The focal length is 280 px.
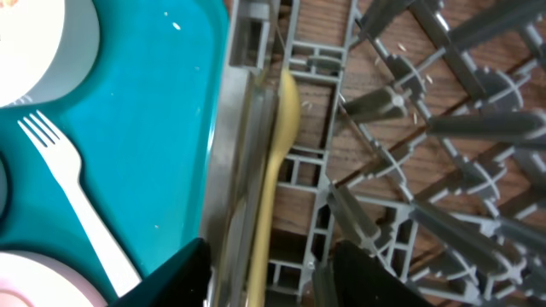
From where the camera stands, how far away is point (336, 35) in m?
0.17

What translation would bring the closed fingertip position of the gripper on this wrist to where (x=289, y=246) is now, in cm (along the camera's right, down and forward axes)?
(1.4, 3.1, 9.9)

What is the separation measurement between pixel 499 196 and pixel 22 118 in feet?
1.07

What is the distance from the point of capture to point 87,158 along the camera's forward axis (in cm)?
20.6

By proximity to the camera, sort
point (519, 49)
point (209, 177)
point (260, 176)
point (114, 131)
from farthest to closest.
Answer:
1. point (114, 131)
2. point (519, 49)
3. point (260, 176)
4. point (209, 177)

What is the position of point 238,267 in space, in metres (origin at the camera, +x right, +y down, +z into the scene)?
(-0.015, 0.055, 0.131)

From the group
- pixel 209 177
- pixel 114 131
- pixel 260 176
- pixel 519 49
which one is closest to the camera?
pixel 209 177

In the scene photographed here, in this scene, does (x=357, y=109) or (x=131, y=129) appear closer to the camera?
(x=357, y=109)

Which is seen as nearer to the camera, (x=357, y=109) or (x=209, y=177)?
(x=209, y=177)

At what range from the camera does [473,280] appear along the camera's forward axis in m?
0.17

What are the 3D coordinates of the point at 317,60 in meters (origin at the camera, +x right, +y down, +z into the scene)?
(0.027, -0.053, 0.160)

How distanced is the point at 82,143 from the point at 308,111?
0.17 metres

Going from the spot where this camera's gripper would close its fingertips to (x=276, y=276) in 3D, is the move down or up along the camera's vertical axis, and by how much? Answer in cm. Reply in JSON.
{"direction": "down", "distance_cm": 4.8}

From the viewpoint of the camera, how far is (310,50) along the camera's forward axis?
0.547ft

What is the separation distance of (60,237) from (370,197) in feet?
0.76

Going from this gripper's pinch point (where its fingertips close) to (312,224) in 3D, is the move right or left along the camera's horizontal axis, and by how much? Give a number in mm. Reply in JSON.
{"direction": "right", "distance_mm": 27}

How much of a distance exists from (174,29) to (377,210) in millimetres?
186

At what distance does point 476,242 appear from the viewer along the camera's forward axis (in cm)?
11.3

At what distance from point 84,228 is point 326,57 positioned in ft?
0.67

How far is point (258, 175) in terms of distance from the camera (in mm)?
142

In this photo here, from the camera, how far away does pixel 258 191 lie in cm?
14.6

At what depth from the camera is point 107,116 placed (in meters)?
0.20

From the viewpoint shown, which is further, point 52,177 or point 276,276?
point 52,177

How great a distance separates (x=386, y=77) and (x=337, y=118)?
0.04 m

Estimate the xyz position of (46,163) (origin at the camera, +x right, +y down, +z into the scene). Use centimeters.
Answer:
(-17.0, 0.8, 20.8)

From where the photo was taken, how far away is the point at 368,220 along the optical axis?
11.3cm

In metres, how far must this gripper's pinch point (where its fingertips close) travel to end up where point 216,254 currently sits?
0.02
